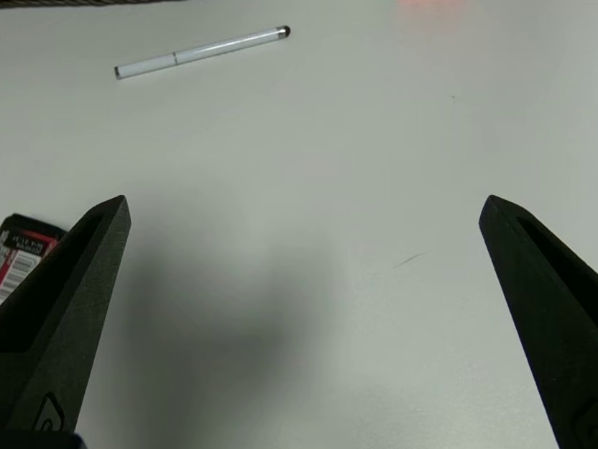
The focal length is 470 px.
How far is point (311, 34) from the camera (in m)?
0.369
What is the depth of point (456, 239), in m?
0.310
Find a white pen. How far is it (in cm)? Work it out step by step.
Pixel: (274, 34)
Edges: (115, 73), (290, 30)
Span in pixels = sqrt((290 - 115)^2 + (73 - 30)^2) = 180 px
Real span: about 13.8 cm
Depth = focal length * real span / span in pixels = 470 * 13.8 / 180 = 36.0 cm
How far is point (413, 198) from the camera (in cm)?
32.0
